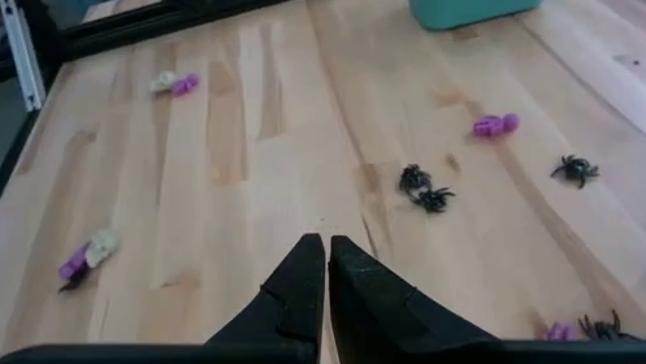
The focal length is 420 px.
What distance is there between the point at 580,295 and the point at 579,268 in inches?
0.77

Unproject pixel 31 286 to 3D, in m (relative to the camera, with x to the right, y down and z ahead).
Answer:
(-0.248, 0.089, 0.337)

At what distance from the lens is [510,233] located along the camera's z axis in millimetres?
304

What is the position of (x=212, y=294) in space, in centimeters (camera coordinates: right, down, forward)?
(-8.3, 8.4, 30.7)

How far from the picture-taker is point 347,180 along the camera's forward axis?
36.0cm

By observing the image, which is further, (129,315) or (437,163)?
(437,163)

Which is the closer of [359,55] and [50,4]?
[359,55]

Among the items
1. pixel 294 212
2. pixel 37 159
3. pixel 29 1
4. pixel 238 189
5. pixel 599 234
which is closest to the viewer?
pixel 599 234

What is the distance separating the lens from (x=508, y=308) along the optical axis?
270 mm

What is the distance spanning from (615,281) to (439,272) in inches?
4.05

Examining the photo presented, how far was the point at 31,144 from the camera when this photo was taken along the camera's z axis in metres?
0.476

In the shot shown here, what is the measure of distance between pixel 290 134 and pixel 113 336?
231mm

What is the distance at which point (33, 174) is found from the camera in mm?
438

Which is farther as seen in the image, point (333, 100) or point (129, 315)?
point (333, 100)

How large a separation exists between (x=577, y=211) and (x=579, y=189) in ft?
0.068

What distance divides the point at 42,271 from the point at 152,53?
33.9cm

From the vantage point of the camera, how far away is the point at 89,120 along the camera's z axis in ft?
1.602

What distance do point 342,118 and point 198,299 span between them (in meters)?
0.214

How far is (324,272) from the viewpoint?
8.4 cm

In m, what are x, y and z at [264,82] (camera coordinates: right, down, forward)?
(-0.067, -0.113, 0.476)

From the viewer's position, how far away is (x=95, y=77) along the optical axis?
0.556 metres

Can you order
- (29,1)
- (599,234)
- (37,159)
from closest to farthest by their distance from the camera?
(599,234) < (37,159) < (29,1)

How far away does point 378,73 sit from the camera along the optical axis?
450mm
